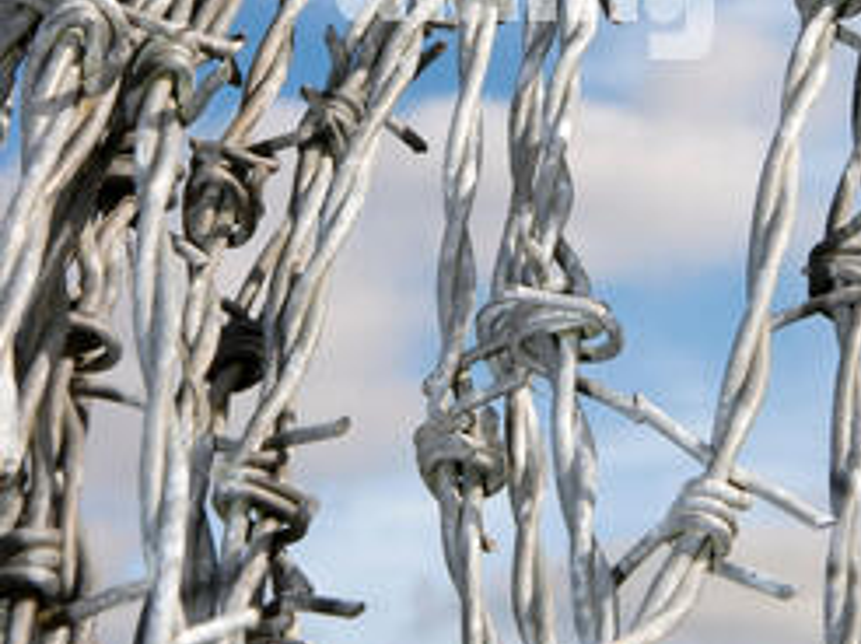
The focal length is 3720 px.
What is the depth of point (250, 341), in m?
0.542
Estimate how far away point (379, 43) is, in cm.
56.5
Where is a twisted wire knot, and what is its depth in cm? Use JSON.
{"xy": [544, 323], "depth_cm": 51.6}
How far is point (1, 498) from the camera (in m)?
0.515
